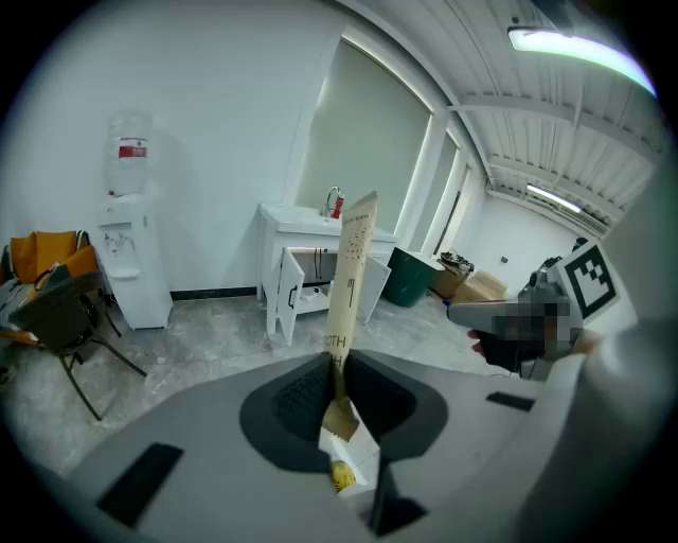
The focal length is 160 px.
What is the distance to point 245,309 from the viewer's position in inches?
48.59

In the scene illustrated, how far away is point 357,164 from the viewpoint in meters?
1.41

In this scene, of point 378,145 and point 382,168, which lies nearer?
point 378,145

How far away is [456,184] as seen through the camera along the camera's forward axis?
2.53 m

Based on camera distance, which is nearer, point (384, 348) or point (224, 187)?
point (224, 187)

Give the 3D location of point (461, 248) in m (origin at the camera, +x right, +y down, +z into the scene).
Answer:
(3.370, -0.686, 3.768)

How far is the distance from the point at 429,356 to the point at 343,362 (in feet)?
5.27

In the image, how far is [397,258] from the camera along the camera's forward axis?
5.799ft

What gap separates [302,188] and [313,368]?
1453 mm

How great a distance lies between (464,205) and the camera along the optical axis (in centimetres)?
295.0

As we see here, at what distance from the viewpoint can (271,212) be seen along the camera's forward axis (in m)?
0.87

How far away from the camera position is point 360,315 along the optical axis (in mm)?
1196

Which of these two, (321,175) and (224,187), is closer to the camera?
(224,187)

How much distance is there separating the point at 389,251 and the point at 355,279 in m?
1.33

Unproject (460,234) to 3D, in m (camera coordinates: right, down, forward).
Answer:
(3.021, -0.964, 3.383)

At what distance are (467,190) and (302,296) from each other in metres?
4.18

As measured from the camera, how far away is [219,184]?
0.84 m

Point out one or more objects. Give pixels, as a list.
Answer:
- water dispenser [132, 256]
- dark folding chair [69, 319]
